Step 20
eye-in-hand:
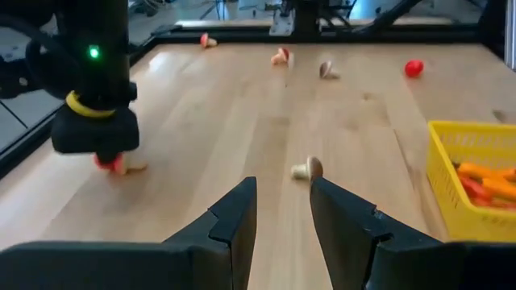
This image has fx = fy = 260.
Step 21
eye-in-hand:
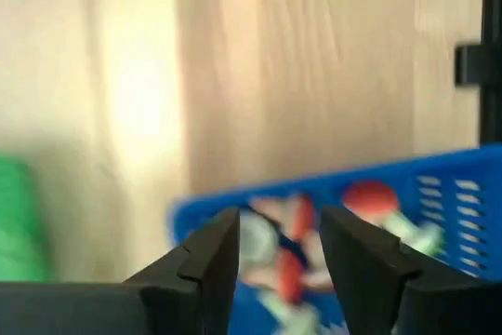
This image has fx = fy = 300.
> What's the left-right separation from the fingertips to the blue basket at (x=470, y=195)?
right by 9.9 cm
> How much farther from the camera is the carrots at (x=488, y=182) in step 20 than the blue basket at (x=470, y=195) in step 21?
10.9 cm
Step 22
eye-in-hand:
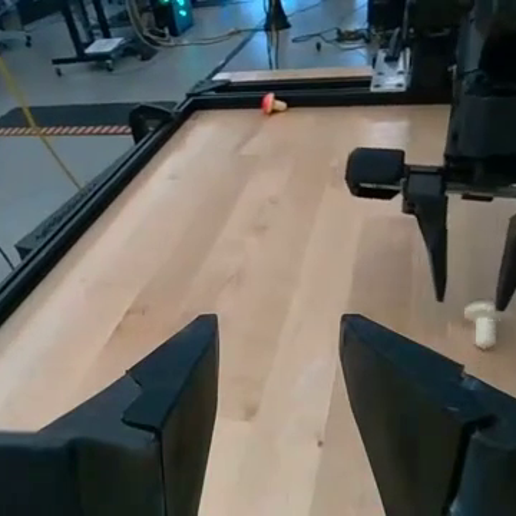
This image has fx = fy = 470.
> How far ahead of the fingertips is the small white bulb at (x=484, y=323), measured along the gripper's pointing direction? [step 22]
20.7 cm
